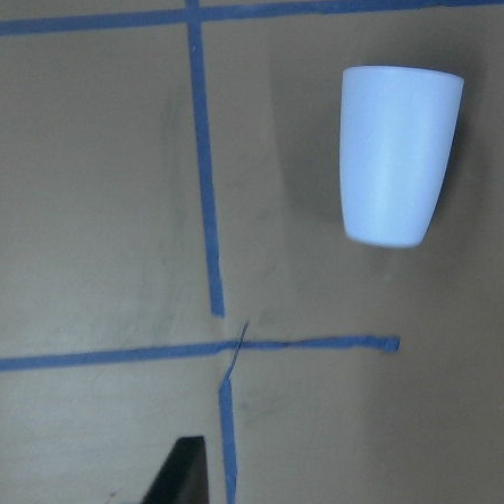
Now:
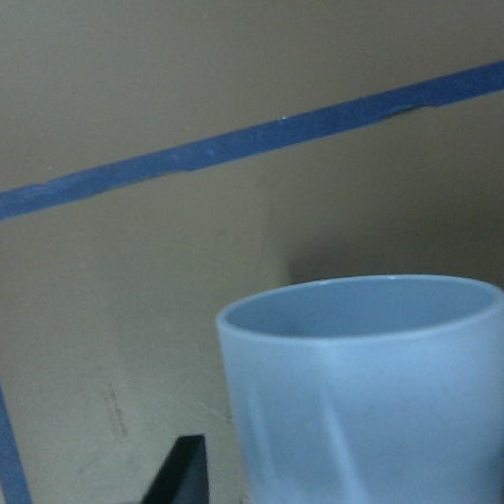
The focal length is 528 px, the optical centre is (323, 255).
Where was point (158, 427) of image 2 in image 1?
[285, 140]
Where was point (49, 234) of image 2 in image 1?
[247, 32]
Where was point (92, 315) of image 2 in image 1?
[262, 77]
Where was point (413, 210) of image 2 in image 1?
[428, 55]
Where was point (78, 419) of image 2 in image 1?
[246, 129]
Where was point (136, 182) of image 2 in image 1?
[296, 14]
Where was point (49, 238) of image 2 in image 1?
[247, 34]
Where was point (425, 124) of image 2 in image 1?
[441, 14]
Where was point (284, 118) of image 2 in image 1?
out of view
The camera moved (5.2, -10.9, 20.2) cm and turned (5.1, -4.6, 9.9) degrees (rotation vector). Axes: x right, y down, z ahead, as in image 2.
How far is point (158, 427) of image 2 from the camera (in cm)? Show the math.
Same point in image 1: (285, 140)
Lens distortion: small
With the camera's turn undone = (285, 140) rotated by (-5.1, 4.6, -9.9) degrees = (313, 193)
Disparity in y = 193 − 427 = -234 px
Pixels from centre = 193 − 255 = -62 px
Depth = (focal length × move down − pixels from centre × move ahead) / disparity = (528 × (-10.9) − (-62) × 20.2) / (-234) = (-5755.2 − (-1252.4)) / (-234) = -4502.8 / (-234) = 19.2 cm
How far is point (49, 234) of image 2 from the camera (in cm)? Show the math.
Same point in image 1: (247, 32)
Lens distortion: small
With the camera's turn undone = (247, 32) rotated by (-5.1, 4.6, -9.9) degrees = (260, 99)
Disparity in x = 260 − 49 = 211 px
Pixels from centre = 260 − 323 = -63 px
Depth = (focal length × move right − pixels from centre × move ahead) / disparity = (528 × 5.2 − (-63) × 20.2) / 211 = (2745.6 − (-1272.6)) / 211 = 4018.2 / 211 = 19.0 cm
